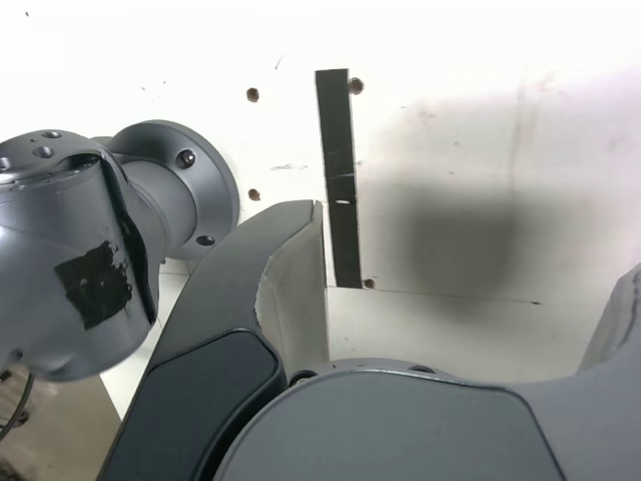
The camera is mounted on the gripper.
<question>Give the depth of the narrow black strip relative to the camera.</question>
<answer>0.249 metres.</answer>
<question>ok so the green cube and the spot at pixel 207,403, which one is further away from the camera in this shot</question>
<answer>Not in the image.</answer>
